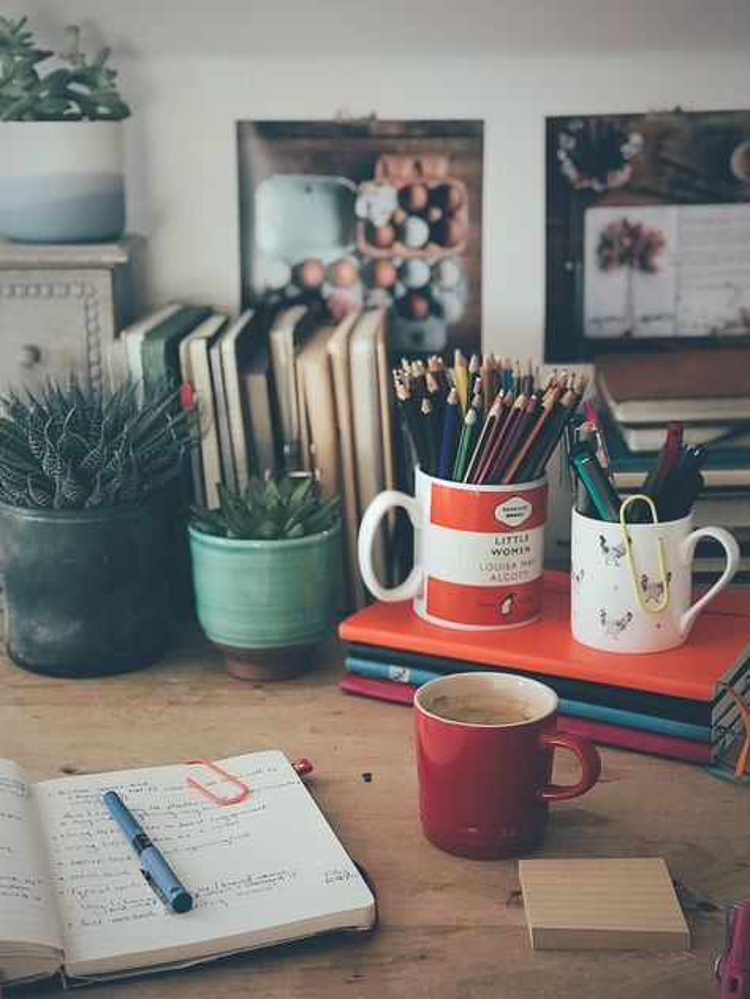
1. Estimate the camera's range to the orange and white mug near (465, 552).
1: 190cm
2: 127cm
2
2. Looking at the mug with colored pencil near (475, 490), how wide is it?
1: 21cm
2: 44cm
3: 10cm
3
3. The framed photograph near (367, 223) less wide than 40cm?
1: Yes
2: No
1
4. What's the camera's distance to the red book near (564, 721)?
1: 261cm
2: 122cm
2
